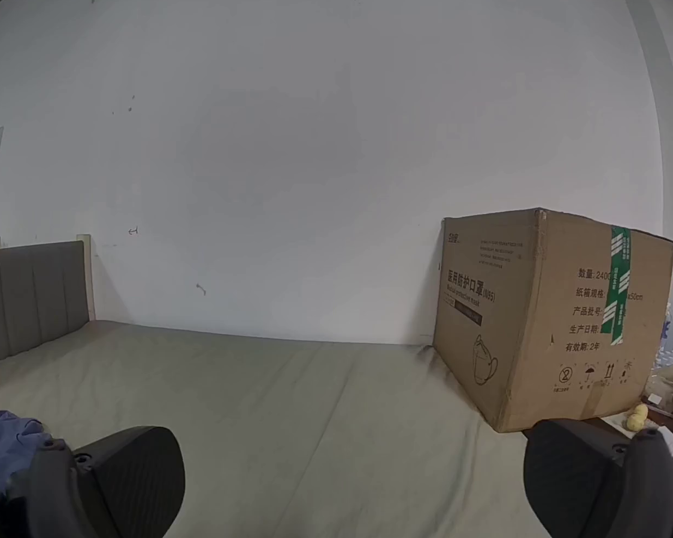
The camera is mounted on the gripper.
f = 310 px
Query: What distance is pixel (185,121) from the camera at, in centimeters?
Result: approximately 108.1 centimeters
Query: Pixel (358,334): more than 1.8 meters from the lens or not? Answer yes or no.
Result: no
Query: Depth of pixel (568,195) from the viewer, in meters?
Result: approximately 1.101 meters
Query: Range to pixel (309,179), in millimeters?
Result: approximately 1113 millimeters
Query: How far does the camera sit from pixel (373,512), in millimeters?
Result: approximately 367 millimeters
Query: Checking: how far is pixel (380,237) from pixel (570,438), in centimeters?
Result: approximately 109.6 centimeters
